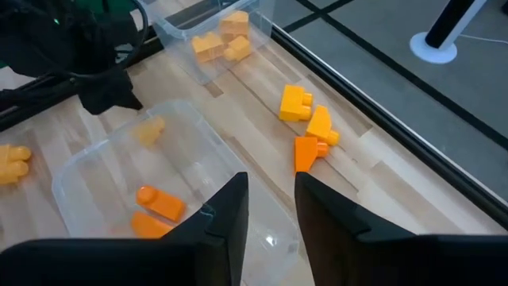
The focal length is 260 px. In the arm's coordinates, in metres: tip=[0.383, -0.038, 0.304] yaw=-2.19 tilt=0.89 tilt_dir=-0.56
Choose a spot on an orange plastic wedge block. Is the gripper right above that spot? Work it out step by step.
Orange plastic wedge block: at (311, 149)
Where the gripper would land: (275, 261)
Offset right in the picture ≈ 0.067 m
Offset up in the picture ≈ 0.168 m
Picture right, in the arm's axes = (cos(yaw), sin(yaw)) = (cos(-2.19), sin(-2.19)) = (-0.580, -0.814)
Picture up, in the arm's axes = (-sin(yaw), cos(yaw)) = (0.814, -0.580)
Move = offset right × picture right + offset up × picture up = 0.067 × (-0.580, -0.814) + 0.168 × (0.814, -0.580) = (0.098, -0.152) m
Goal = tip + move = (0.383, -0.038) + (0.098, -0.152) = (0.481, -0.190) m
Distance to move = √(0.098² + (-0.152)²) = 0.181 m
Lined up (within 0.02 m)? 0.181 ≥ 0.02, so no
